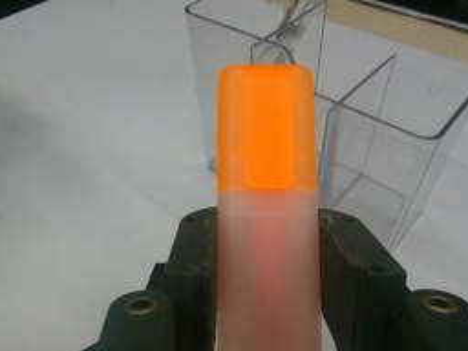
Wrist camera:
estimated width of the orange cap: 2.3 centimeters
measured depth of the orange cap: 9.4 centimeters
